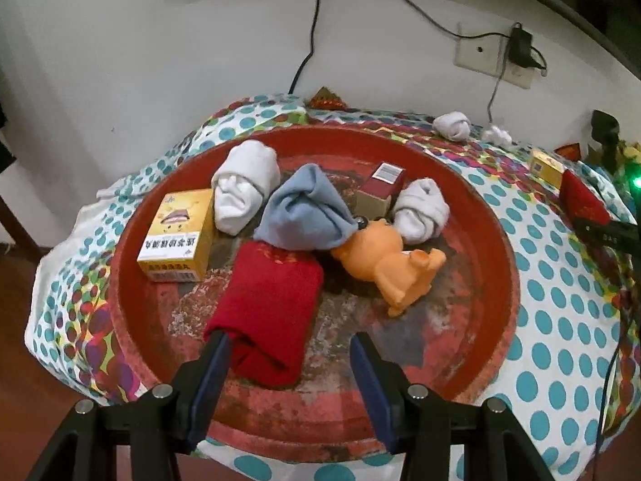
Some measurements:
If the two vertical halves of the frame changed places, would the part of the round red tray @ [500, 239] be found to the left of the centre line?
Yes.

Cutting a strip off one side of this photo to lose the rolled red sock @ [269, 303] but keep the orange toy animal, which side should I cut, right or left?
Left.

